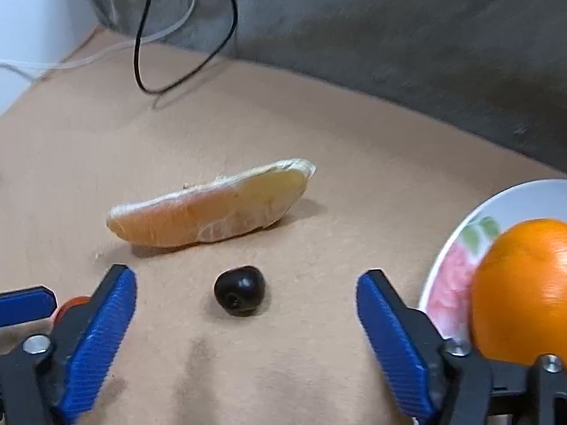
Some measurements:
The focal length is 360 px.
**Distance of the dark round fruit at (238, 289) from the lens?**
16 cm.

**With the gripper opened to 1.3 cm, will the dark round fruit at (238, 289) fit between the fingers? True or false?**
False.

